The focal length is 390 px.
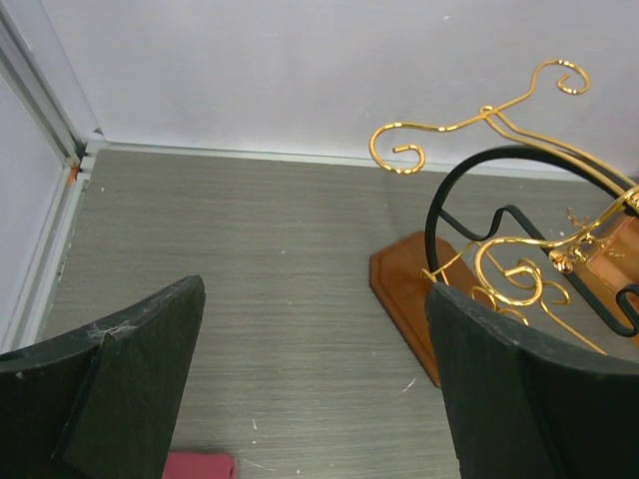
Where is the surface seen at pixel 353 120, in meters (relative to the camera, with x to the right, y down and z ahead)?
(0.050, -0.175, 0.567)

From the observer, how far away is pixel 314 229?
21.71 inches

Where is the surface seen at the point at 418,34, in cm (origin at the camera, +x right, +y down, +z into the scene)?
(11.6, -24.0, 45.3)

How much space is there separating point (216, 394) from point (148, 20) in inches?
16.60

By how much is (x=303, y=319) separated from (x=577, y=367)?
0.434 metres

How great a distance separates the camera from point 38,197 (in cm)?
52.5

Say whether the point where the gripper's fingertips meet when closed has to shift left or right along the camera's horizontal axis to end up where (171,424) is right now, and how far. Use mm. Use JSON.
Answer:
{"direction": "left", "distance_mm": 43}

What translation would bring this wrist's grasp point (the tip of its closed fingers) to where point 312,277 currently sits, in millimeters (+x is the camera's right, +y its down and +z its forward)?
(-8, 32, 367)

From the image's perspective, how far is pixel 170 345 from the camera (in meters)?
0.116

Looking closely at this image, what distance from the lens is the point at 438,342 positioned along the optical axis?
133 millimetres

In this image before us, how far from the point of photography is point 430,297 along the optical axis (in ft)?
0.472

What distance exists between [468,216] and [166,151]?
470mm

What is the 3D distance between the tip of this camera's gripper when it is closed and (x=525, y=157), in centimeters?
25.9

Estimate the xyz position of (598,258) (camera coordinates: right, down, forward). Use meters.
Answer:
(0.424, 0.028, 0.588)

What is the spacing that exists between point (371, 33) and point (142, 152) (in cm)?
36.3

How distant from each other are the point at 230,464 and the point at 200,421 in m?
0.059

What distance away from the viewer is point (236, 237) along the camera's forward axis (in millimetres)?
530

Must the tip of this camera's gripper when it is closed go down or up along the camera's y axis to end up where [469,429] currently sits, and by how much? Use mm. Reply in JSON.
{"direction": "down", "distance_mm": 35}

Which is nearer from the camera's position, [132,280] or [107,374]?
[107,374]

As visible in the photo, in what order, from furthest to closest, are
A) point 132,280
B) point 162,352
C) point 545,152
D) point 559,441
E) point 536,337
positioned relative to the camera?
point 132,280 > point 545,152 > point 162,352 > point 536,337 > point 559,441

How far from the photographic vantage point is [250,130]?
579 millimetres

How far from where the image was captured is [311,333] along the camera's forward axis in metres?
0.481

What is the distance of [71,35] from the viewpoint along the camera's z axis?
0.439 metres

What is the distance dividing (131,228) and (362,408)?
372mm

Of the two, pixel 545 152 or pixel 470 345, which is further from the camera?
pixel 545 152

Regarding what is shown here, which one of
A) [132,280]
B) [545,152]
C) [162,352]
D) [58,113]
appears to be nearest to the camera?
[162,352]

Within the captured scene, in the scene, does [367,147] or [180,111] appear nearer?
[180,111]
